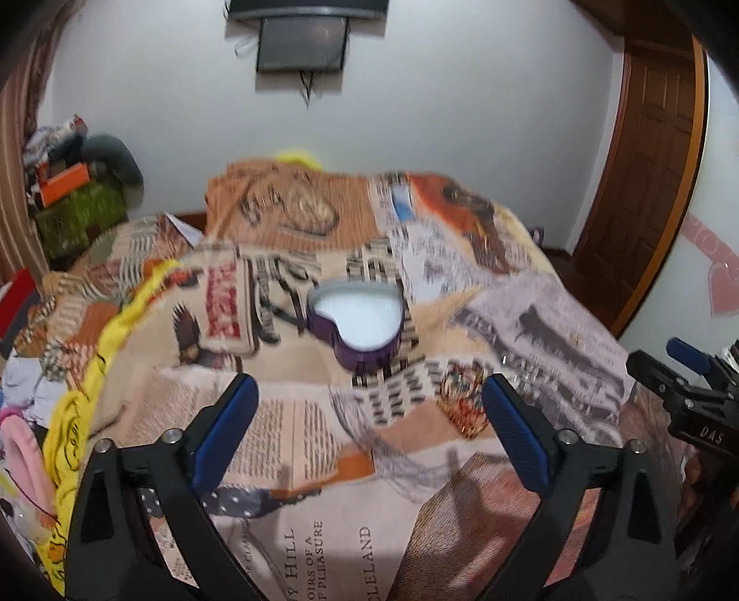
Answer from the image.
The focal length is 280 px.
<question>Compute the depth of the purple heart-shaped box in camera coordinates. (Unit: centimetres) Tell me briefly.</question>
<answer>Depth: 28.2 centimetres.</answer>
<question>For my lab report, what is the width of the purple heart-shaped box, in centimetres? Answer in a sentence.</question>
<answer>I'd say 9.3 centimetres.</answer>
